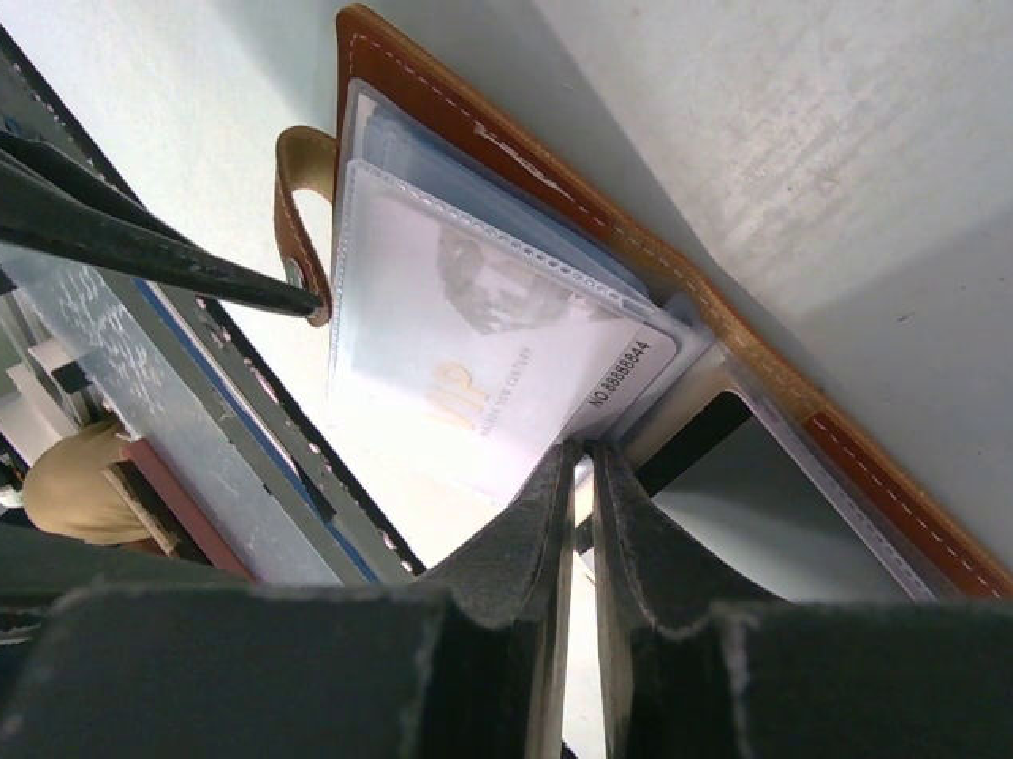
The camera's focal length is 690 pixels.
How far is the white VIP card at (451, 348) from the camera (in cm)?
12.9
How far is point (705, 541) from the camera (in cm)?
13.8
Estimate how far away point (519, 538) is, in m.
0.09
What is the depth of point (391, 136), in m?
0.11
